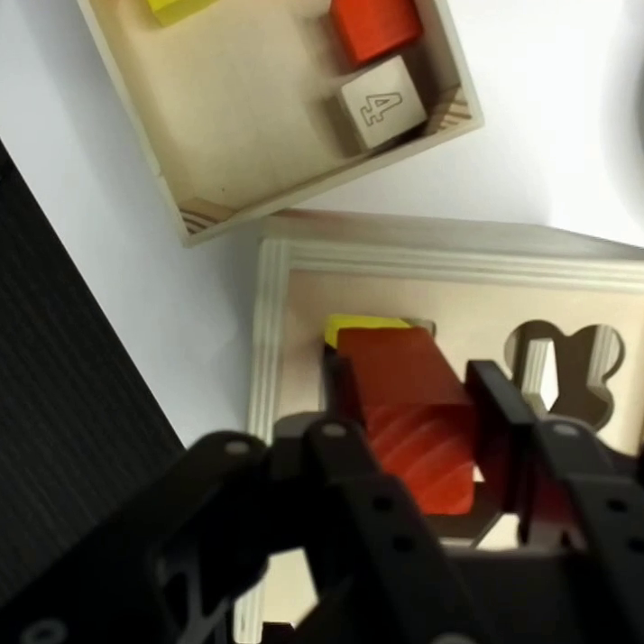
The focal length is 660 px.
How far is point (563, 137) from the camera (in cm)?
32.2
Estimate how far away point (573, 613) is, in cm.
8.5
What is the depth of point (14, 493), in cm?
125.7
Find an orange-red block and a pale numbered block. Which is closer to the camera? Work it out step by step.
Orange-red block: at (400, 347), depth ~ 18.8 cm
Pale numbered block: at (382, 105), depth ~ 29.0 cm
Comparison: 18.8 < 29.0
Closer: orange-red block
